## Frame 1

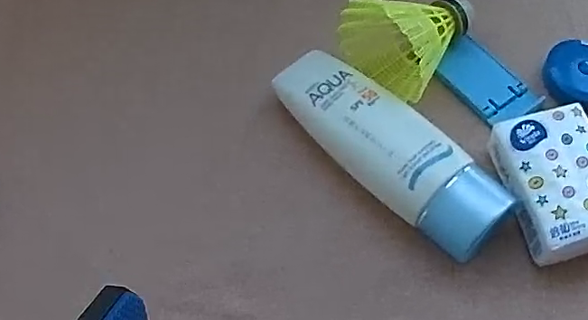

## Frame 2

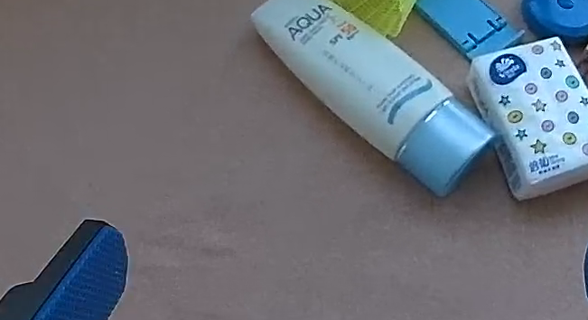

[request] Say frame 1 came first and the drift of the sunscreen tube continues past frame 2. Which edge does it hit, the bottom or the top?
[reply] the top
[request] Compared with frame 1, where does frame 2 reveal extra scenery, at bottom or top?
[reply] bottom
